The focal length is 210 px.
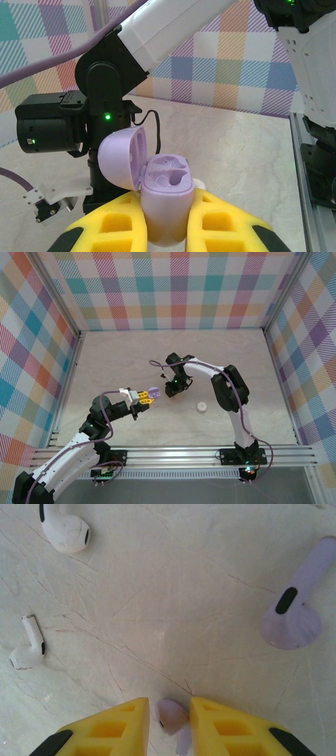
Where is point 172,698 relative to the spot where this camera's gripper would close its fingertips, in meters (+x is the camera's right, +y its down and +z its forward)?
(0.002, -0.003, 0.007)

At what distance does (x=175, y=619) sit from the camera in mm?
85

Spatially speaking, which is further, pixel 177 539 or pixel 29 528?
pixel 29 528

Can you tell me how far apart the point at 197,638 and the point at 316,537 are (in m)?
0.050

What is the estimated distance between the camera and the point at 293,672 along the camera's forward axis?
0.074 metres

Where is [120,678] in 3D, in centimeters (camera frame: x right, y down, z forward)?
(-2.4, 2.5, 10.8)

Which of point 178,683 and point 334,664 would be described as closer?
point 334,664

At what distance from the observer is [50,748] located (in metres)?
0.055

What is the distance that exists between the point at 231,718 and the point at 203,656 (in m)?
0.026

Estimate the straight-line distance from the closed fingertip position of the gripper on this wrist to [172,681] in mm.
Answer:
12

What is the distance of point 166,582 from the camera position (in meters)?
0.081

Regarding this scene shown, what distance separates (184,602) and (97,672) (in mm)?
65

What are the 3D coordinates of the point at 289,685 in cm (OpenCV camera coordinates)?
(4.6, 2.0, 7.6)

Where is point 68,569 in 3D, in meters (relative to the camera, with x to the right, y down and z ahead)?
(-0.046, -0.029, 0.097)

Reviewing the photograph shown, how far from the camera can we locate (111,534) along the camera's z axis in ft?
0.271

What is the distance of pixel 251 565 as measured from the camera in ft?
0.222

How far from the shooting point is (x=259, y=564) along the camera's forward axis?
6.7 centimetres

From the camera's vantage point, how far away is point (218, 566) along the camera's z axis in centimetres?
7.2

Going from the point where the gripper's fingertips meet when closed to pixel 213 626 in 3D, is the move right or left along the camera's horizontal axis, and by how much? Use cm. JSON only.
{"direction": "right", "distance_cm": 1.7}

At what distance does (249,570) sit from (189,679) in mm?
51

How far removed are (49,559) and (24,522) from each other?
2.0 cm

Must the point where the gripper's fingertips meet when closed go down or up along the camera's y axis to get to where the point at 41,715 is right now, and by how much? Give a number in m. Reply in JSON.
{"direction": "down", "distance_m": 0.029}

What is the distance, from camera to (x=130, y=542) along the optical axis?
0.081 meters

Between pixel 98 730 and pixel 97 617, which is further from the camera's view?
pixel 97 617

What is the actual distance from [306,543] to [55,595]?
10.9cm
